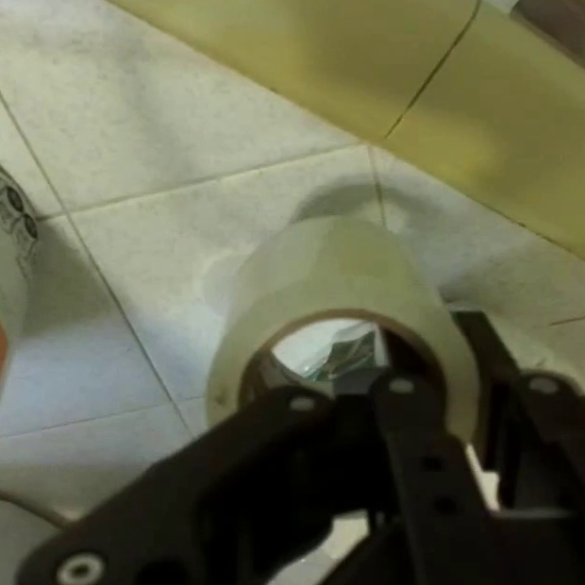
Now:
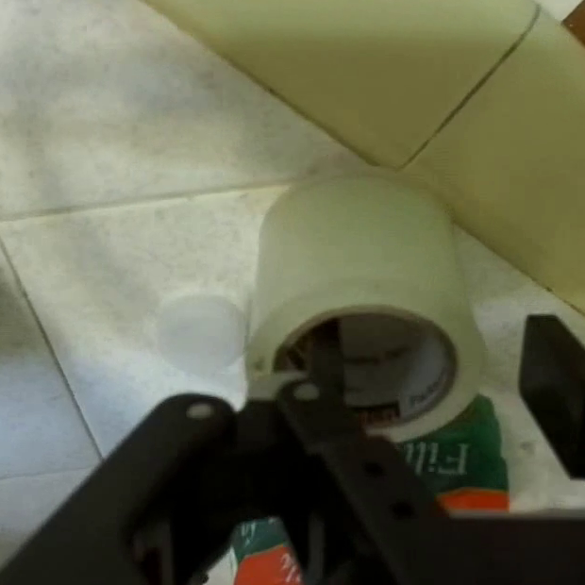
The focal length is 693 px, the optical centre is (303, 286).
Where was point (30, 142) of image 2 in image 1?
[91, 150]
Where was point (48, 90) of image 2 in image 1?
[101, 108]
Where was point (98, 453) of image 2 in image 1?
[167, 393]
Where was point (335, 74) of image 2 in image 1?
[321, 72]
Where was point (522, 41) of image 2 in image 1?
[467, 30]
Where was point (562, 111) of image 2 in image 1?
[510, 81]
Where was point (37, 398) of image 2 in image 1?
[114, 351]
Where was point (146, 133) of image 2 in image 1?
[179, 133]
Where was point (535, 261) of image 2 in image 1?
[507, 203]
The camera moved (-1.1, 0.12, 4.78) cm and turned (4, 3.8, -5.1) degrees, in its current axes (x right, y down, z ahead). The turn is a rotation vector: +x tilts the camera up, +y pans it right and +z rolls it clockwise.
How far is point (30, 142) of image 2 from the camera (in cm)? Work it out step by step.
In image 1: (91, 150)
Lens distortion: small
Without the rotation = (91, 150) rotated by (-4, -3.8, 5.1) degrees = (54, 177)
Shift in y = 177 - 142 = 35 px
Pixels from centre = 177 - 286 = -109 px
Depth = (focal length * move down - pixels from centre * move ahead) / shift = (693 * 0.12 - (-109) * 4.78) / 35 = (83.16 - (-521.02)) / 35 = 604.18 / 35 = 17.3 cm
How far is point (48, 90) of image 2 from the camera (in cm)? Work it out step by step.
In image 1: (101, 108)
Lens distortion: small
Without the rotation = (101, 108) rotated by (-4, -3.8, 5.1) degrees = (69, 136)
Shift in y = 136 - 90 = 46 px
Pixels from centre = 136 - 286 = -150 px
Depth = (focal length * move down - pixels from centre * move ahead) / shift = (693 * 0.12 - (-150) * 4.78) / 46 = (83.16 - (-717)) / 46 = 800.16 / 46 = 17.4 cm
